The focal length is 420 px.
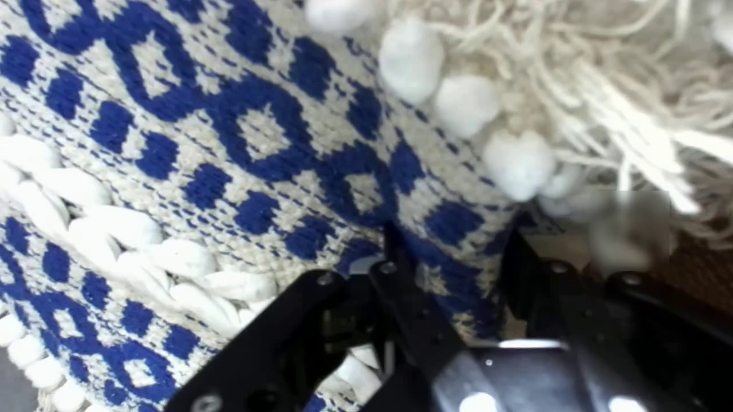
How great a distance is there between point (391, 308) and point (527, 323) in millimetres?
60

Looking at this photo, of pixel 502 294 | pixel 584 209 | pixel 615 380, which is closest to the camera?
pixel 615 380

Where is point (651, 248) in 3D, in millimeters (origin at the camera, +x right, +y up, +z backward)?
(83, -12, -123)

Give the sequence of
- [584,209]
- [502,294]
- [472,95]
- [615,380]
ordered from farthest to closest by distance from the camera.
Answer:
1. [502,294]
2. [584,209]
3. [472,95]
4. [615,380]

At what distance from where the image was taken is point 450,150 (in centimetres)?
10.5

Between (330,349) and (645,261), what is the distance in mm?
96

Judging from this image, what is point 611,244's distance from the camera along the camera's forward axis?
0.412ft

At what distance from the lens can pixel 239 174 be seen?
0.493 ft

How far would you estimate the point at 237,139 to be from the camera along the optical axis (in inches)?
5.71

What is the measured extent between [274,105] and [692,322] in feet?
0.42

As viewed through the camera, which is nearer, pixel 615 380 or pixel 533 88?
pixel 615 380

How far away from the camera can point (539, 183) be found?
4.06 inches

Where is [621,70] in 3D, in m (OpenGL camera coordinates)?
(0.058, 0.032, -0.098)

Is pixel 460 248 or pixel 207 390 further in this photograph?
pixel 460 248

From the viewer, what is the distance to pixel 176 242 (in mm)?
169

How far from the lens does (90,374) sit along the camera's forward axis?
0.716ft

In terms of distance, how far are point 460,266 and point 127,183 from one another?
5.26 inches

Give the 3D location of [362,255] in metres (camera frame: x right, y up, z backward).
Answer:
(-0.002, -0.017, -0.154)

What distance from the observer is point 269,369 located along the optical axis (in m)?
0.09

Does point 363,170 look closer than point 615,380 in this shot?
No

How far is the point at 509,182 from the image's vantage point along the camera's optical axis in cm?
10.4

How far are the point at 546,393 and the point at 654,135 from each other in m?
0.06

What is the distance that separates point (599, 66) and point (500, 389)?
0.08 m
